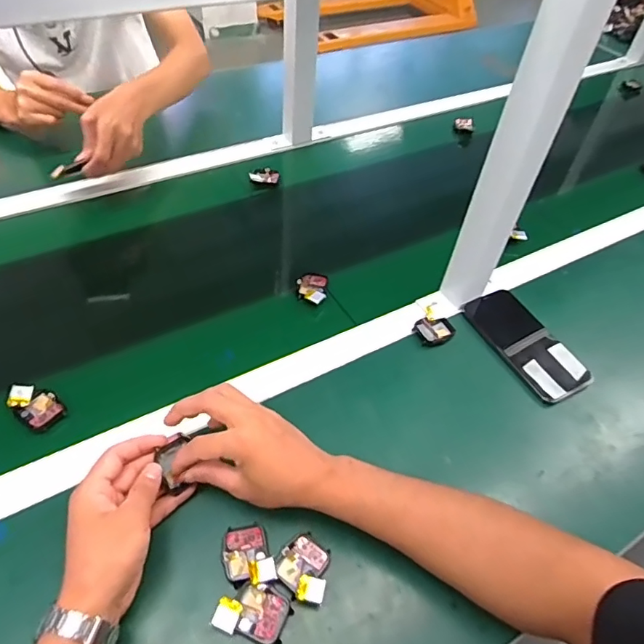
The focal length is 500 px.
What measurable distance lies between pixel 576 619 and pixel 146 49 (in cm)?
117.3

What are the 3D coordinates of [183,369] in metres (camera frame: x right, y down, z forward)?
(-0.164, 0.056, 0.589)

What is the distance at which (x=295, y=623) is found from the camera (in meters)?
0.40

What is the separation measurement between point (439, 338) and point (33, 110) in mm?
673

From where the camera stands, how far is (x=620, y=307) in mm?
677

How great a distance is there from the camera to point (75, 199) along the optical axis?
2.376 feet

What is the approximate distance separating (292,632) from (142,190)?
0.64 meters

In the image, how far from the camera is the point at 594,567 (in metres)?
0.37

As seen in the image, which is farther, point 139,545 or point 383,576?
point 383,576

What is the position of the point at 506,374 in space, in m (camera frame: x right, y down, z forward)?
(0.210, 0.060, 0.566)

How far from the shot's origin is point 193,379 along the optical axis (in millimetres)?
590

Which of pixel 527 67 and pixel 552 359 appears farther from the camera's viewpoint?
pixel 552 359

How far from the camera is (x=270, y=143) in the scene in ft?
2.77

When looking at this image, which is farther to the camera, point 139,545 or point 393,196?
point 393,196

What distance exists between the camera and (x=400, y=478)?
1.407 feet

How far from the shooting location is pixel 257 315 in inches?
24.87

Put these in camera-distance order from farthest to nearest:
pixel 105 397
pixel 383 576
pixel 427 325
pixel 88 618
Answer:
pixel 427 325 > pixel 105 397 > pixel 383 576 > pixel 88 618

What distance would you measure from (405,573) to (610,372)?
35.1 cm

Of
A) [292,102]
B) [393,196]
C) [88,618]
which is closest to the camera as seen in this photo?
[88,618]

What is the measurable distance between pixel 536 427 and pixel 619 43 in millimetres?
1152

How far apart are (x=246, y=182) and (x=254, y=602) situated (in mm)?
593

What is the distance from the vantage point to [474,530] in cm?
39.1

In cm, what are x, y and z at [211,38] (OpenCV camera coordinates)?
(-55.2, -141.1, 248.0)
